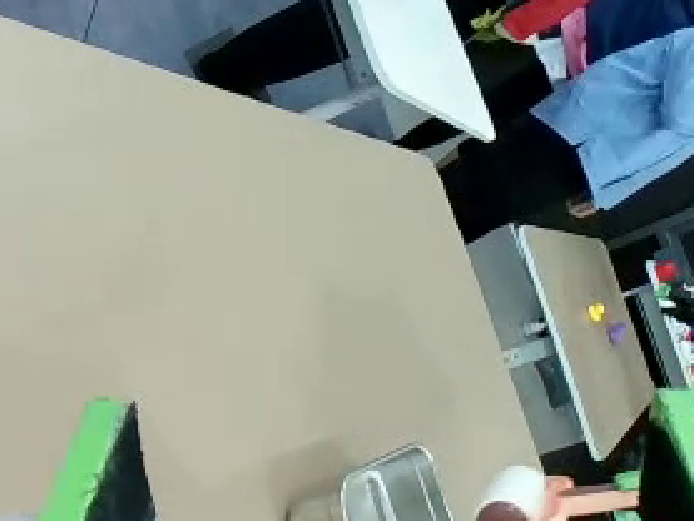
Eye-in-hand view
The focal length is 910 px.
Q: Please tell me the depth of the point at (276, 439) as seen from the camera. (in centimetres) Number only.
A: 68
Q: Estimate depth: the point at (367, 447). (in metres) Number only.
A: 0.80
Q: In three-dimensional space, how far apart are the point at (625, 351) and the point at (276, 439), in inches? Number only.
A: 80
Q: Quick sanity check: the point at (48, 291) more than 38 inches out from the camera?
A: No
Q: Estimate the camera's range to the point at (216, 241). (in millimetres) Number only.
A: 706
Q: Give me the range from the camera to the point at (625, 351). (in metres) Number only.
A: 2.51
